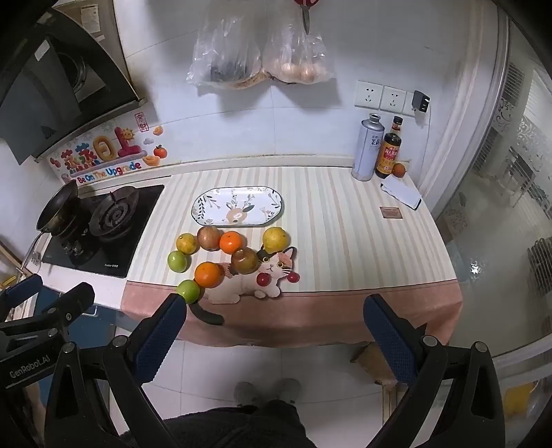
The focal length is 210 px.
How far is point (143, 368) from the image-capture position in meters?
0.062

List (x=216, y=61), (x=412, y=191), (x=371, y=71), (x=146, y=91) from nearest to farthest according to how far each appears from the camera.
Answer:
(x=216, y=61) → (x=371, y=71) → (x=146, y=91) → (x=412, y=191)

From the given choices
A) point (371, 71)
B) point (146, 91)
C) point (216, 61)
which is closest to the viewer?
point (216, 61)

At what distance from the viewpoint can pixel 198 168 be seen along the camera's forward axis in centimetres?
77.2

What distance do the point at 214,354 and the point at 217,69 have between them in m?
1.315

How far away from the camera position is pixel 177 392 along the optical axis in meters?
0.913

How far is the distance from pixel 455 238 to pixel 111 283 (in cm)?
121.8

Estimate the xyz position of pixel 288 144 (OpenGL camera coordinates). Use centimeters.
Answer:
(4.9, 31.7, -70.4)

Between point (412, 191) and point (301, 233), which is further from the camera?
point (412, 191)

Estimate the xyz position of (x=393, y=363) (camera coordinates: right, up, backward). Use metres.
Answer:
(0.052, -0.057, -0.070)

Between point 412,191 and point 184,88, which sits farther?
point 412,191

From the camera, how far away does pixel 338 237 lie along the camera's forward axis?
1.878 feet

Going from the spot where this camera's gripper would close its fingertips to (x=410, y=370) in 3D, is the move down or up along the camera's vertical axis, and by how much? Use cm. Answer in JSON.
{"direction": "down", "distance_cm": 1.7}

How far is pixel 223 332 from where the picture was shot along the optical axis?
477mm

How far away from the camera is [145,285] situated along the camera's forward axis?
1.663 feet

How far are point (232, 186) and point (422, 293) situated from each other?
68.3 cm

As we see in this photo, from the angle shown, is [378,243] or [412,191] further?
[412,191]

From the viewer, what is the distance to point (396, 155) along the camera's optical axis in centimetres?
62.8

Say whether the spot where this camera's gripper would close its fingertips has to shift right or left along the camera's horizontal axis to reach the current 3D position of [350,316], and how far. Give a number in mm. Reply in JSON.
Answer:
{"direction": "right", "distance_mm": 172}

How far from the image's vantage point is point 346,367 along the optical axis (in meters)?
0.994

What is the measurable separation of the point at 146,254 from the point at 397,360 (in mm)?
670

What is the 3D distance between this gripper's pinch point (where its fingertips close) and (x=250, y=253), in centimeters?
37.1

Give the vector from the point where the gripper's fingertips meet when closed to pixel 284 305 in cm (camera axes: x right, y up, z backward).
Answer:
(2.0, -12.6, -34.1)

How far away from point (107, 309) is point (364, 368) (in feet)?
4.020

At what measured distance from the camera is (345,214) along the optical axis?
62.1 cm

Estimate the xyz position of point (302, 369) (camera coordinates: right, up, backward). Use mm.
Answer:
(154, -755, -1007)

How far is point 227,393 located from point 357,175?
4.135ft
